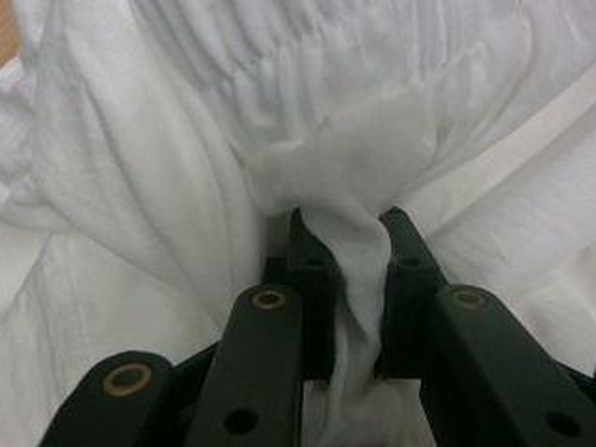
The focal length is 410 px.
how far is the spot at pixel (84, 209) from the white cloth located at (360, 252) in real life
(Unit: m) 0.081 m.
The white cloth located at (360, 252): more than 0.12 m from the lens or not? No.
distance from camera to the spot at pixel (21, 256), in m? 0.120 m.
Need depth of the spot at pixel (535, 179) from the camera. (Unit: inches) 4.5 in.
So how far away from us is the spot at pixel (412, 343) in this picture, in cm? 8.0 cm.
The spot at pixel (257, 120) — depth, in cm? 11.6 cm.
